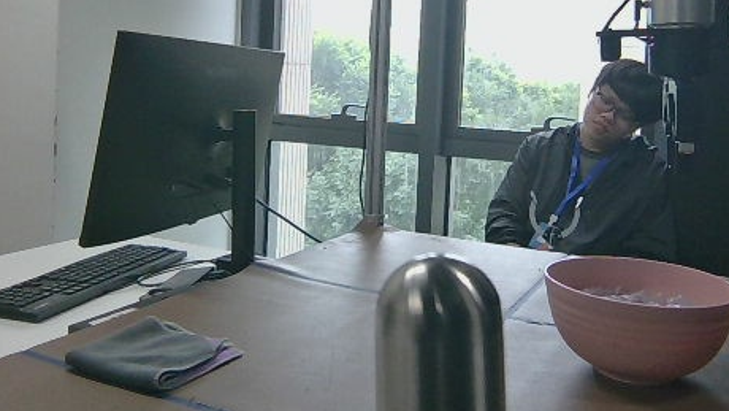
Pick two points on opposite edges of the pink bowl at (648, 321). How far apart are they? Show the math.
Physical span ~ 16.8 cm
Opposite edges: (552, 310), (728, 332)
Span in pixels = sqrt((728 - 552)**2 + (332 - 310)**2) = 177 px
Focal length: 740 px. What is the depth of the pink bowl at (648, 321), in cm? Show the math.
Distance = focal length * physical span / span in pixels = 740 * 16.8 / 177 = 70.2 cm
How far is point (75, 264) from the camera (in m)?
1.433
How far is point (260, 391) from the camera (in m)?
0.694
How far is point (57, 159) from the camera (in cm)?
234.1
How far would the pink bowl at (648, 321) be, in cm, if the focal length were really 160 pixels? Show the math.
Distance = focal length * physical span / span in pixels = 160 * 16.8 / 177 = 15.2 cm
